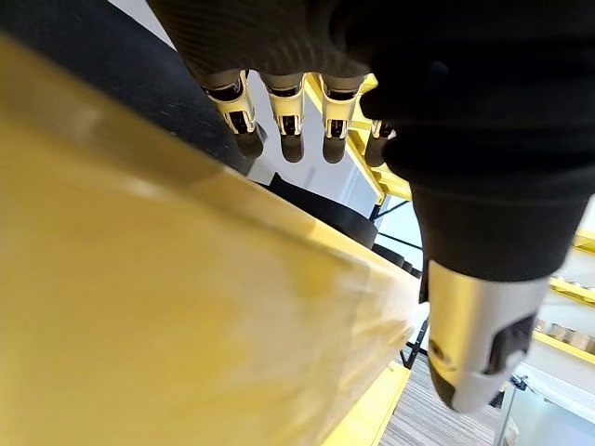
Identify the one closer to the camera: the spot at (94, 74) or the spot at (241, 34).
The spot at (241, 34).
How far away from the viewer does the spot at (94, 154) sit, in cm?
Approx. 5.9 centimeters.
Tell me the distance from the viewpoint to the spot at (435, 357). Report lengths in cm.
Approx. 8.2 centimeters.
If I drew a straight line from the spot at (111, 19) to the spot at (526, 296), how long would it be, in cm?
Approx. 22.0 centimeters.
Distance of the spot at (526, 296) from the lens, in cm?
Approx. 6.3 centimeters.
